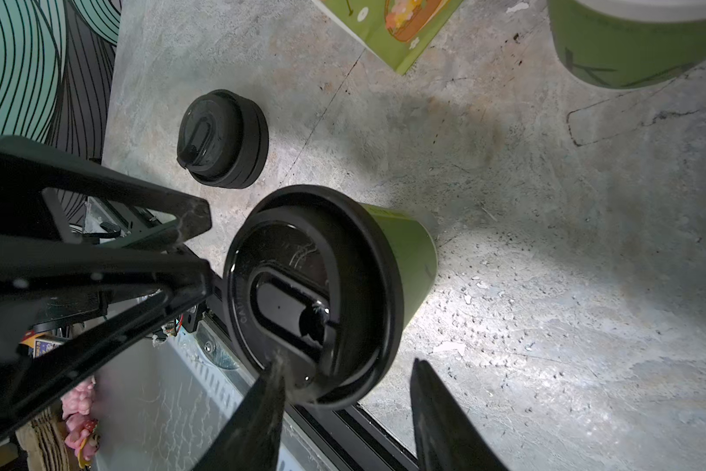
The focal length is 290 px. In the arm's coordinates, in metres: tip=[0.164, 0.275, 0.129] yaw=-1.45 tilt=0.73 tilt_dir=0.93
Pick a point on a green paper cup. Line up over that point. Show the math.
Green paper cup: at (640, 19)
Going straight down, the gripper lands at: (356, 367)
Offset right in the image ~ 0.077 m
Offset up in the image ~ 0.100 m
Image right, in the arm's axes = (cos(yaw), sin(yaw)) = (cos(-1.45), sin(-1.45)) = (0.121, -0.993)
Image up, in the arm's axes = (-sin(yaw), cos(yaw)) = (0.993, 0.121)
Move = offset right * image right + offset up * image up = 0.077 * (0.121, -0.993) + 0.100 * (0.993, 0.121) = (0.109, -0.064) m
Goal = tip + move = (0.164, 0.275) + (0.109, -0.064) = (0.273, 0.211) m
Length of the move = sqrt(0.109**2 + (-0.064)**2) = 0.126 m
Already lined up (within 0.02 m)? 0.126 >= 0.02, so no
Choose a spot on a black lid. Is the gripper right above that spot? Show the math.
Black lid: at (315, 299)
Going straight down, the gripper lands at: (356, 367)
Offset right in the image ~ -0.018 m
Offset up in the image ~ 0.019 m
Image right, in the arm's axes = (cos(yaw), sin(yaw)) = (cos(-1.45), sin(-1.45)) = (0.121, -0.993)
Image up, in the arm's axes = (-sin(yaw), cos(yaw)) = (0.993, 0.121)
Move = offset right * image right + offset up * image up = -0.018 * (0.121, -0.993) + 0.019 * (0.993, 0.121) = (0.017, 0.020) m
Goal = tip + move = (0.164, 0.275) + (0.017, 0.020) = (0.181, 0.295) m
Length of the move = sqrt(0.017**2 + 0.020**2) = 0.026 m
Lined up (within 0.02 m)? 0.026 >= 0.02, so no
